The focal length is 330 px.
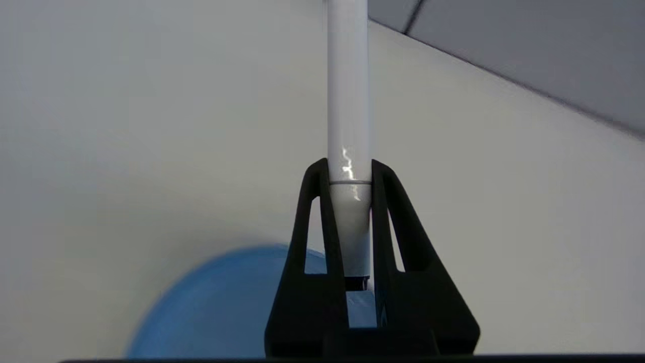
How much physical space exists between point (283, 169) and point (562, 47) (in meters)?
0.246

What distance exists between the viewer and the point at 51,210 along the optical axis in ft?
0.857

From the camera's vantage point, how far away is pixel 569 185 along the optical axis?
0.987ft

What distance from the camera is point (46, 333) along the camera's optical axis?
243 millimetres

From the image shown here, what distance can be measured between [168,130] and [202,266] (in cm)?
12.7

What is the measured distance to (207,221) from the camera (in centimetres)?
26.8

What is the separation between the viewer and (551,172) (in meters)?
0.302

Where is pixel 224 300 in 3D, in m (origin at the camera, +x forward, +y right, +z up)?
(0.249, -0.079, -0.088)

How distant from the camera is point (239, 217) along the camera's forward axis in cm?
27.0

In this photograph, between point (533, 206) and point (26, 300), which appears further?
point (533, 206)

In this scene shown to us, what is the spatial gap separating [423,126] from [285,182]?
13.6 centimetres

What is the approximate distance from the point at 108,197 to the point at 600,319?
42.9 centimetres

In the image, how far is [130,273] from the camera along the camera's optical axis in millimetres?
256

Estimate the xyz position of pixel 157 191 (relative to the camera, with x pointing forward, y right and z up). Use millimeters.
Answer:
(270, -142, -5)

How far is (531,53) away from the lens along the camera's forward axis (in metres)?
0.274

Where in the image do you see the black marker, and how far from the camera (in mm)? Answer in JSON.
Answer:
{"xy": [348, 126], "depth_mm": 113}
